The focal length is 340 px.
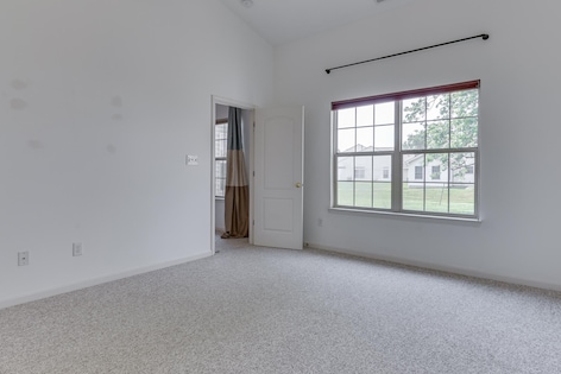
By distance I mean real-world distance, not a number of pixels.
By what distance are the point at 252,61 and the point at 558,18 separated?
11.8 feet

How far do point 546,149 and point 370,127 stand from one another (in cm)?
189

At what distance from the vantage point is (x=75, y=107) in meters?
3.22

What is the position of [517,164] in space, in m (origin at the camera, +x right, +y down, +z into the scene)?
(2.35, -0.23, 3.33)

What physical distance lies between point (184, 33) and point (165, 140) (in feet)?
4.48

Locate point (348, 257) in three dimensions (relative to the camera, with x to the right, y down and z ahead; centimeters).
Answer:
(90, 92, 448)

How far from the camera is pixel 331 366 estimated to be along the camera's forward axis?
1984 mm

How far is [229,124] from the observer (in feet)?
19.3

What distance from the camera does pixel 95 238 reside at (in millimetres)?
3414

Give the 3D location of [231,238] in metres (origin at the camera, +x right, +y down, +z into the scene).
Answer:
(-0.84, 0.86, 5.78)

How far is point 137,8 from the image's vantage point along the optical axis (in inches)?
144

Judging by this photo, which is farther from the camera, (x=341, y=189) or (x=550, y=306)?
(x=341, y=189)

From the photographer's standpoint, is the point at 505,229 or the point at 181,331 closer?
the point at 181,331

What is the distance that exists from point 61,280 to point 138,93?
204 cm

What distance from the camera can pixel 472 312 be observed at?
2.72 m

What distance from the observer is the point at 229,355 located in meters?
2.10

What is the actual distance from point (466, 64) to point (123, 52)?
12.1 ft

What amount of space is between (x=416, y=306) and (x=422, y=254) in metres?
1.27

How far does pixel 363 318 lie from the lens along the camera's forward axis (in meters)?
2.61

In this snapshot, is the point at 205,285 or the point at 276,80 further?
the point at 276,80

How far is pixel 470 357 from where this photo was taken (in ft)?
6.77

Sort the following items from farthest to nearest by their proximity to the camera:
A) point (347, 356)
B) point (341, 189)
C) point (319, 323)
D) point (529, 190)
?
point (341, 189), point (529, 190), point (319, 323), point (347, 356)

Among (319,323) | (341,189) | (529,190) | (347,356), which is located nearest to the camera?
(347,356)
